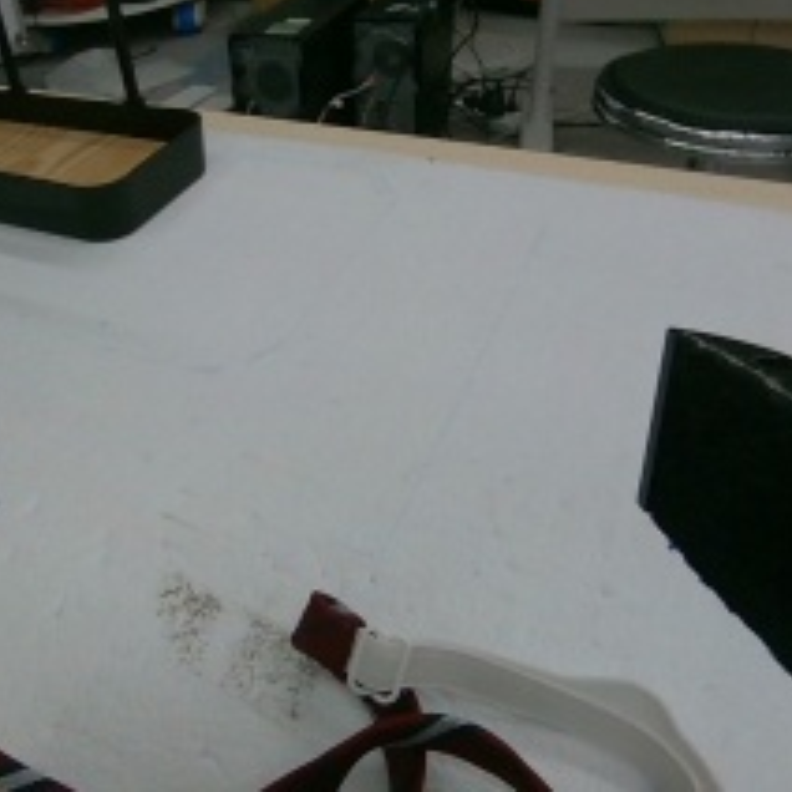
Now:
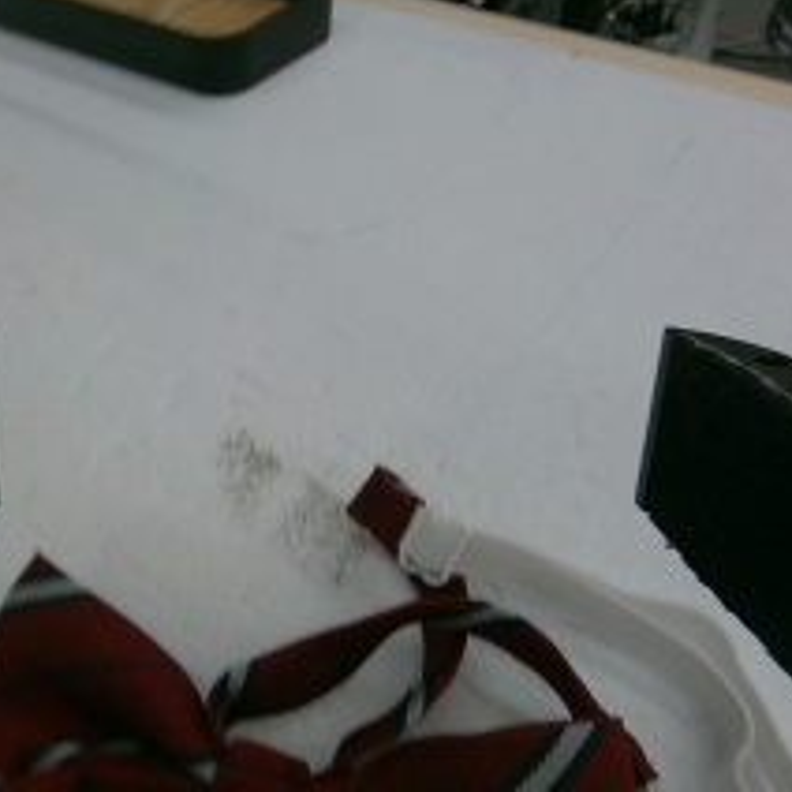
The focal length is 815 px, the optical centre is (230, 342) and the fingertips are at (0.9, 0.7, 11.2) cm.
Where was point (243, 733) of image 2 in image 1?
out of view
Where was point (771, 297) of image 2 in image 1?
[641, 363]
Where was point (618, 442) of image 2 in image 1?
[533, 526]
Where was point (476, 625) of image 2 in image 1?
[432, 739]
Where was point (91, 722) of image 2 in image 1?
out of view
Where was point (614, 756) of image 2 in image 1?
out of view
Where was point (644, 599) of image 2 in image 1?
[583, 680]
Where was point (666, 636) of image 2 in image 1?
[610, 715]
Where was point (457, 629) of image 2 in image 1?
[415, 746]
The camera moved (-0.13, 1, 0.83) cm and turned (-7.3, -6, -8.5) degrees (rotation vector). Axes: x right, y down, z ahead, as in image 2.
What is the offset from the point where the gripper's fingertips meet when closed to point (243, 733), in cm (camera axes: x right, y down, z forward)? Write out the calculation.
Same point in image 1: out of view, so can't triangulate
Estimated depth ≈ 16.7 cm
Right of the camera = (x − centre x) × depth ÷ focal length = (243 − 230) × 16.7 ÷ 815 = 0.3 cm
Down from the camera = (y − centre y) × depth ÷ focal length = (733 − 342) × 16.7 ÷ 815 = 8.0 cm
Offset = (right, down, depth) − fingertips = (0.3, 8.0, 16.7) − (0.9, 0.7, 11.2) = (-0.6, 7.3, 5.5) cm
Between the fingers? no
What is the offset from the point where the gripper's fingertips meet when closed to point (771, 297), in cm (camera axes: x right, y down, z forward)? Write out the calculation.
Same point in image 1: (641, 363)
Lens distortion: small
Without the rotation = (641, 363) rotated by (7.3, 6, 8.5) degrees = (754, 328)
Parallax in y = 328 − 297 = 31 px
Pixels from centre = 328 − 342 = -14 px
Depth = (focal length × move down − pixels from centre × move ahead) ÷ parallax = (815 × 1 − (-14) × 0.83) ÷ 31 = (815 − (-11.62)) ÷ 31 = 826.62 ÷ 31 = 26.7 cm
Right of the camera ≈ 17.9 cm
Down from the camera ≈ -1.5 cm
Offset = (right, down, depth) − fingertips = (17.9, -1.5, 26.7) − (0.9, 0.7, 11.2) = (17.0, -2.2, 15.5) cm
Between the fingers? no
